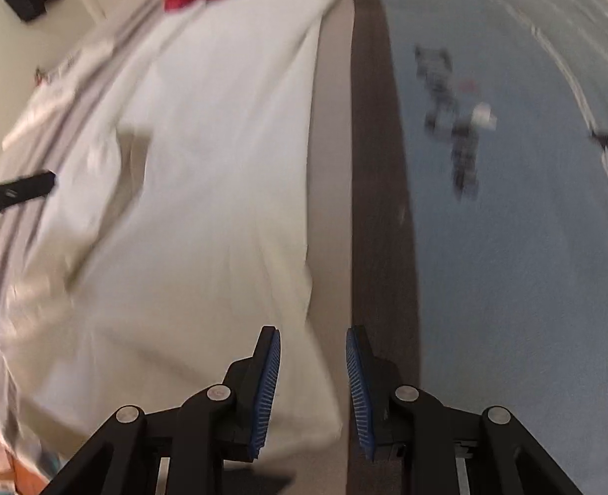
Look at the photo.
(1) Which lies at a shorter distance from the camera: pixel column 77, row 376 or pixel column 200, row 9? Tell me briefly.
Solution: Pixel column 77, row 376, by the look of it.
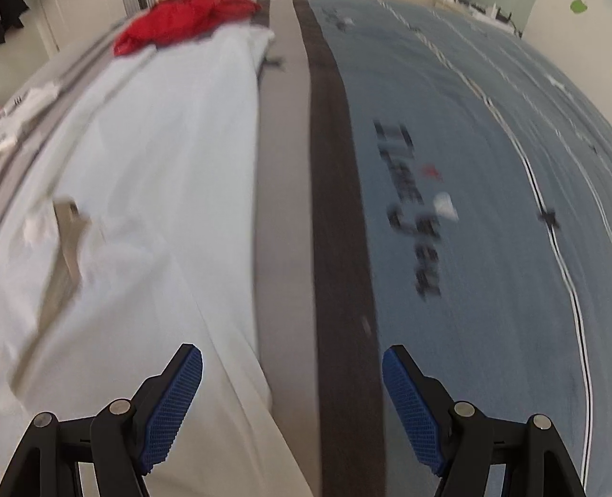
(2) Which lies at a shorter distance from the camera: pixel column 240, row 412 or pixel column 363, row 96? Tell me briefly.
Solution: Pixel column 240, row 412, by the look of it.
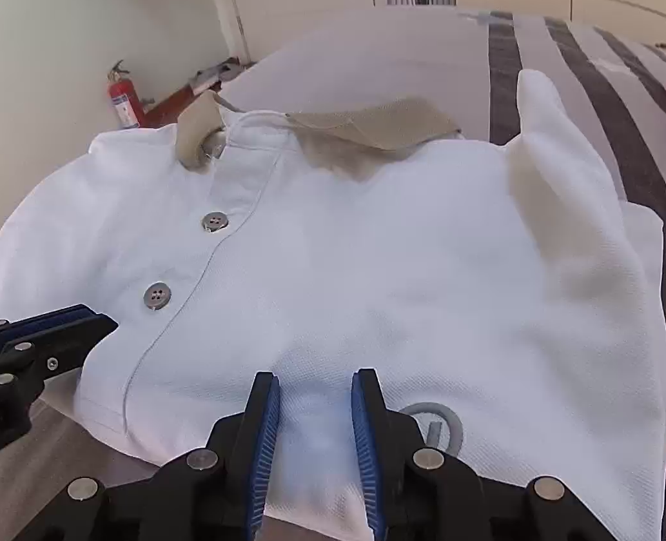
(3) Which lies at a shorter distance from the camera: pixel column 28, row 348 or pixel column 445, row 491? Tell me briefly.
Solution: Pixel column 445, row 491, by the look of it.
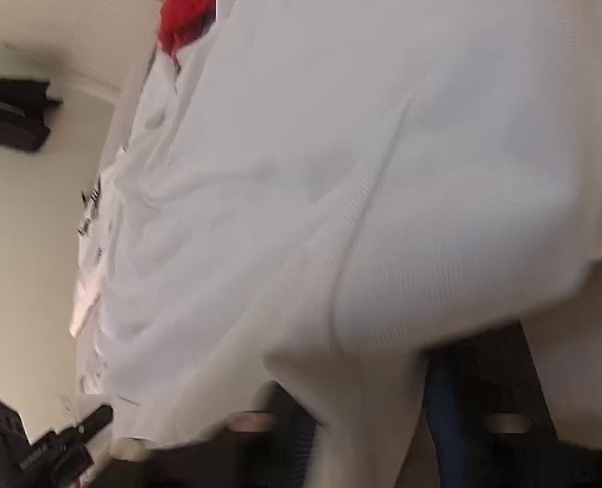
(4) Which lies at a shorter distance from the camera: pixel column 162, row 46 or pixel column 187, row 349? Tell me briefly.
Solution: Pixel column 187, row 349, by the look of it.
